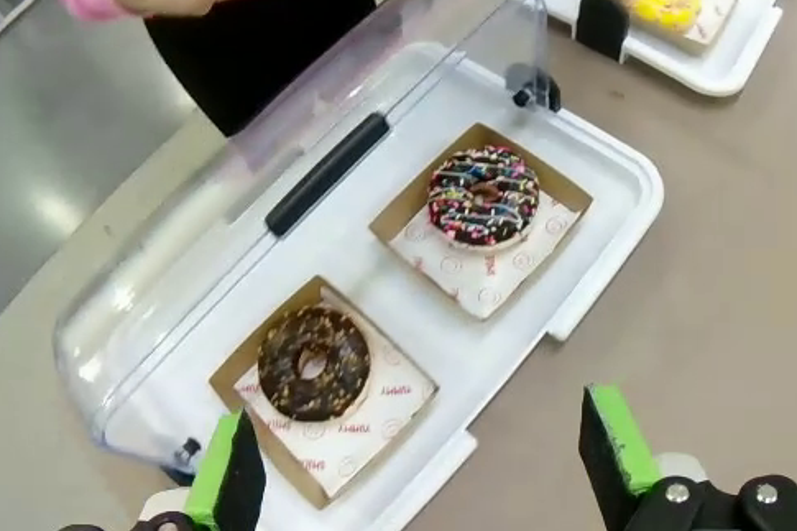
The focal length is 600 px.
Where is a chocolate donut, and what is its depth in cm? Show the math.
Position in the image: (313, 337)
Opposite edges: (313, 306), (313, 421)
Apparent size = 421 - 306 = 115 px
Actual size ≈ 9.1 cm
Distance from the camera = focal length × actual size / apparent size = 600 × 9.1 / 115 = 47.5 cm
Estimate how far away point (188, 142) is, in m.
1.83
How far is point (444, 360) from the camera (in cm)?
45.7
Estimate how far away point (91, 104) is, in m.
2.01
